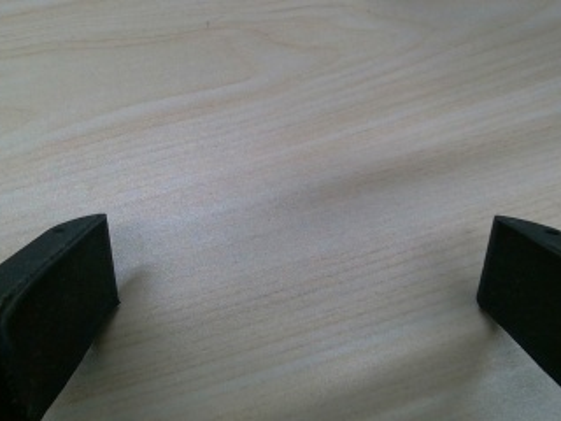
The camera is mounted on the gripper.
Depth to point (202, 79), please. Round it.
13 cm

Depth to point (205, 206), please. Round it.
11 cm

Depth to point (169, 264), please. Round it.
10 cm

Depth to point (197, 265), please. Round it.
10 cm

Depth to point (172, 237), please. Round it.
10 cm

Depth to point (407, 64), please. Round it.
14 cm

